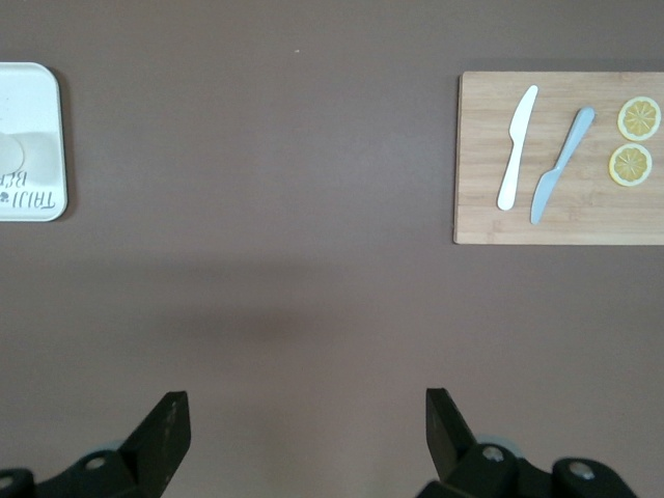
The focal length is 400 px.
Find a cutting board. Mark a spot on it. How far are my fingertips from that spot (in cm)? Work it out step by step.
Where the fingertips would meet: pixel (307, 396), depth ≈ 16.4 cm
Cutting board: pixel (591, 210), depth ≈ 56.7 cm
Ahead = object depth − fingertip depth = 56.7 − 16.4 = 40.3 cm
Right of the fingertips ≈ 37.8 cm
Down from the fingertips ≈ -11.8 cm
Distance = √(ahead² + right² + down²) = √(40.3² + 37.8² + (-11.8)²) = 56.5 cm
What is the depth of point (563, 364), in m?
0.604
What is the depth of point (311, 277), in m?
0.594
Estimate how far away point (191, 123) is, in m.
0.572
